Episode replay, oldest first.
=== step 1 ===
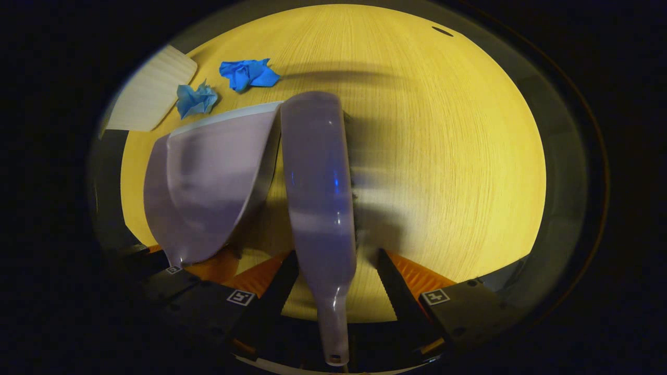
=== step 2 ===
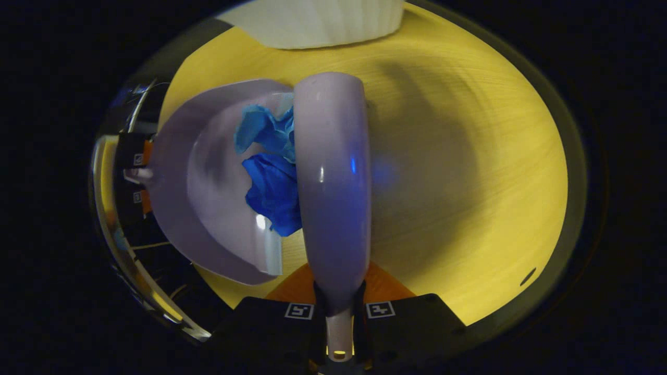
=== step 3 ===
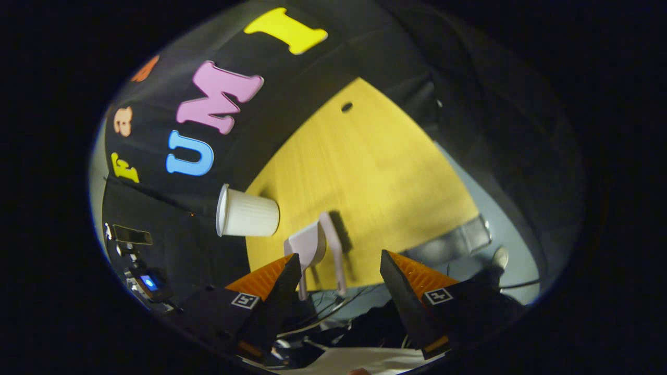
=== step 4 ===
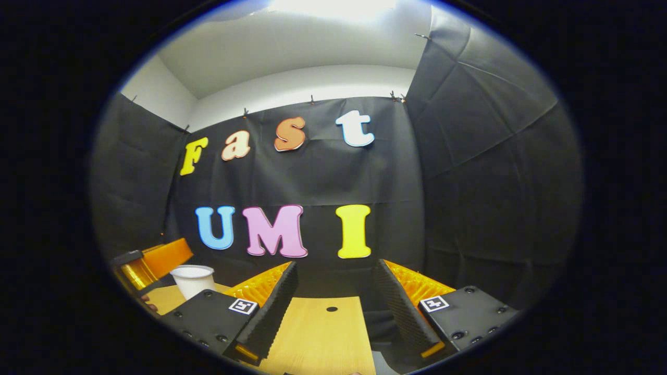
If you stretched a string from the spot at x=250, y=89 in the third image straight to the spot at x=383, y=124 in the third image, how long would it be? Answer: about 54.7 cm
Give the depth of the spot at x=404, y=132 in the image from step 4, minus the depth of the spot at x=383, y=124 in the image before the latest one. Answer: 46.3 cm
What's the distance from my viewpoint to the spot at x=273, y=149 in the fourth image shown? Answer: about 98.4 cm
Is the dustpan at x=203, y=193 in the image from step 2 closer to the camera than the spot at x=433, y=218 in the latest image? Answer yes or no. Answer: yes
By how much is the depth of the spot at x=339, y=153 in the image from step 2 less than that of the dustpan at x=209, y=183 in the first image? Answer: 6.2 cm
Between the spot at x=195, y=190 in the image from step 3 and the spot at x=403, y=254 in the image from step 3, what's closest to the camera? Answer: the spot at x=403, y=254 in the image from step 3
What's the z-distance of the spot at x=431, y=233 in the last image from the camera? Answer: about 73.1 cm
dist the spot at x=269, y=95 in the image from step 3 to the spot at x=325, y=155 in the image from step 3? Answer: about 39.8 cm
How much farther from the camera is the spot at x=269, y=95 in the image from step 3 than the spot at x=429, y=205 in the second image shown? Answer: 42.4 cm
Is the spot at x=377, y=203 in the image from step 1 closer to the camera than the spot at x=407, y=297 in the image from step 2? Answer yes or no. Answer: no
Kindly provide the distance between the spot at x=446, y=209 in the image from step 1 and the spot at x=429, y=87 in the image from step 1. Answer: about 14.0 cm
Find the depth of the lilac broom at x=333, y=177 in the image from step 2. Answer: about 8.0 cm
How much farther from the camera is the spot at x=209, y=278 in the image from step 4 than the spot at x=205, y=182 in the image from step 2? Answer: 36.7 cm
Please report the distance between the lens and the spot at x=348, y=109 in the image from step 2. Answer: about 7.7 cm
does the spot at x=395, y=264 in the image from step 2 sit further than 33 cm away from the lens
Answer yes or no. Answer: no
